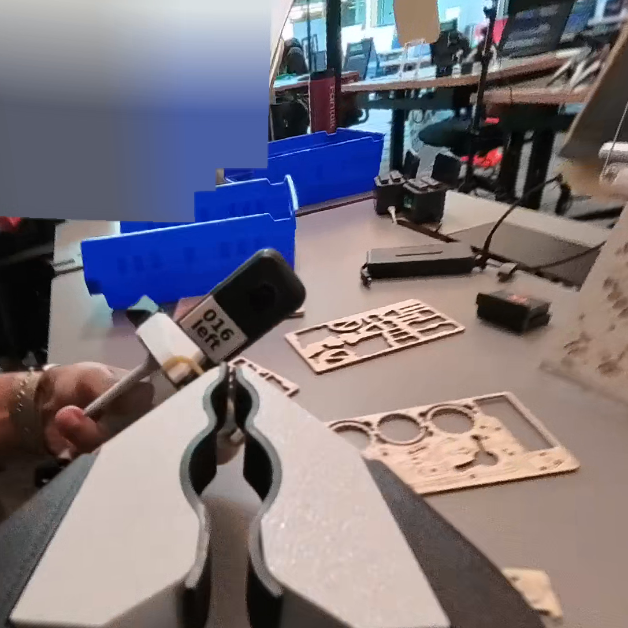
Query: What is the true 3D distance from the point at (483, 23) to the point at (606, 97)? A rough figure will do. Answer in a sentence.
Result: The point at (606, 97) lies at a distance from the point at (483, 23) of about 6.26 m.
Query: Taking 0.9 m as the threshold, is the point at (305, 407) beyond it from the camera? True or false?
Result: false
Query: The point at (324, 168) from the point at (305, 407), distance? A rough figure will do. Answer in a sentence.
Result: The distance separating the point at (324, 168) and the point at (305, 407) is roughly 0.71 m.
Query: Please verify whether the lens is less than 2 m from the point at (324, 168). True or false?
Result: true
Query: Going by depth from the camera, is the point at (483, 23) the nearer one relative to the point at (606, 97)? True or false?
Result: false
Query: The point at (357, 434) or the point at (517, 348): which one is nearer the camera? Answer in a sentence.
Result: Of the point at (357, 434) and the point at (517, 348), nearest the camera position is the point at (357, 434).
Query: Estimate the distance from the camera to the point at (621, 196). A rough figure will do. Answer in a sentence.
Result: The distance from the camera to the point at (621, 196) is 0.44 m.
